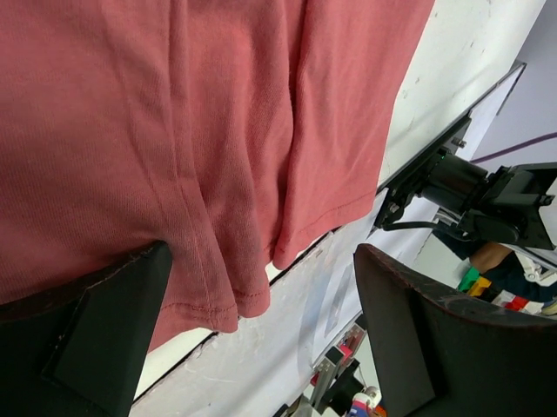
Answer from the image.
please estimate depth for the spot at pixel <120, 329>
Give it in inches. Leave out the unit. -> 4.1
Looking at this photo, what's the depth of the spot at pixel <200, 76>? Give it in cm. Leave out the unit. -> 11.9
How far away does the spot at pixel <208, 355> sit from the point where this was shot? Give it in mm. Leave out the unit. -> 250
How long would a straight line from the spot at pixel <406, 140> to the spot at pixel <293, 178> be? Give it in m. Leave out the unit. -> 0.193
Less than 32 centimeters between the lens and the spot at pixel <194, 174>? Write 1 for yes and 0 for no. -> 1
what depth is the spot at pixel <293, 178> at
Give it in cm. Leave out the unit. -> 18.4
